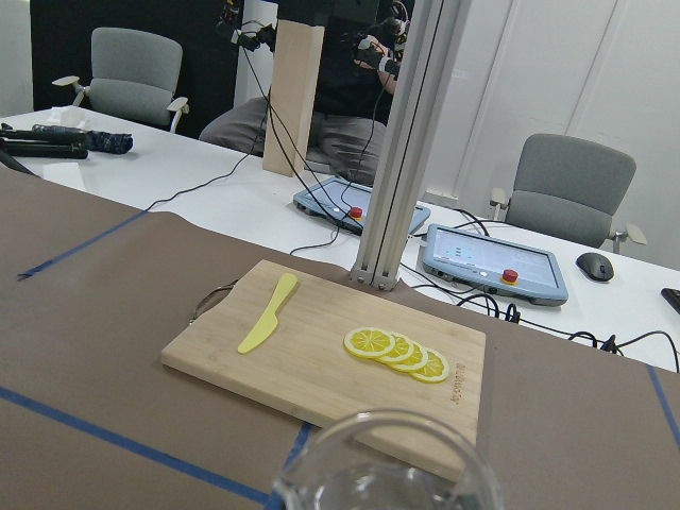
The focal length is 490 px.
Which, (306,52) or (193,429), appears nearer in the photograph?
(193,429)

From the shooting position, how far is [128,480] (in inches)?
15.79

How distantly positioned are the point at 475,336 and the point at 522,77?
202.3 centimetres

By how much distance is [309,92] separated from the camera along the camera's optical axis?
1.33 m

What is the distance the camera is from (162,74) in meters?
2.50

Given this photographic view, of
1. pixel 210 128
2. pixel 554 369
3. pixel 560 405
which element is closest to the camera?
pixel 560 405

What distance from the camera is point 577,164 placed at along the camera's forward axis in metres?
2.00

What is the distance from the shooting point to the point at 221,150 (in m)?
1.48

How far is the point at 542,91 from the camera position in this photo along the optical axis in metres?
2.31

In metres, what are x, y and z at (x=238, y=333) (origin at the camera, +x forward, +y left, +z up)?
(0.559, 0.117, -0.091)

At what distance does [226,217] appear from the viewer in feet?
3.58

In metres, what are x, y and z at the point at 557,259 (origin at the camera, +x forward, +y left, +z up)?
(1.204, -0.529, -0.016)

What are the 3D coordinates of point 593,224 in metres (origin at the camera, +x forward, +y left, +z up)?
(2.003, -1.029, 0.117)

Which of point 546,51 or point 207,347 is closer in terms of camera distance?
point 207,347

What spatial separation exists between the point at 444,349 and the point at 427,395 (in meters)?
0.09

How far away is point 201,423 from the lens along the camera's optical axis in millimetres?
464

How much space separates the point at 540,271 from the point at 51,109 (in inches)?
57.02

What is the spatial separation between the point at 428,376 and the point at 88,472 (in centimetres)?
34.1

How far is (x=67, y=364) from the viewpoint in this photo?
497 mm

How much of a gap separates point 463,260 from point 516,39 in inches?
65.09

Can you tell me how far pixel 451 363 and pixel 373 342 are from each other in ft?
0.31

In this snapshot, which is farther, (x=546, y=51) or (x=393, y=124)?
(x=546, y=51)

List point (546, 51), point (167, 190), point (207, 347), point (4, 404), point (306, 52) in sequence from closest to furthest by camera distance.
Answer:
point (4, 404), point (207, 347), point (167, 190), point (306, 52), point (546, 51)
